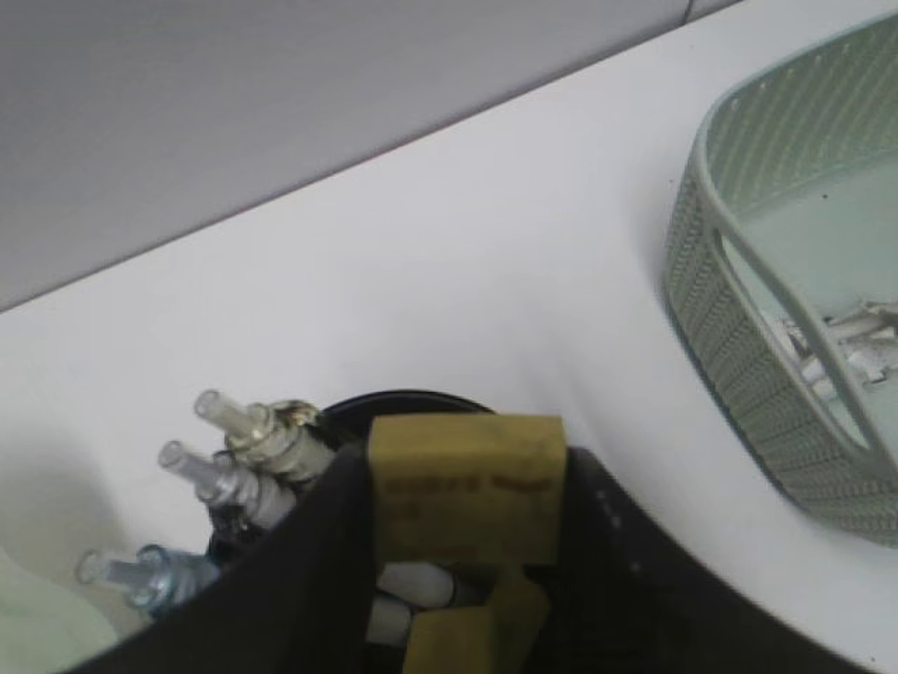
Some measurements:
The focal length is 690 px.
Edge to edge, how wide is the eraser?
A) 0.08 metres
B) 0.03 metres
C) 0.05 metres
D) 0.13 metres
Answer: B
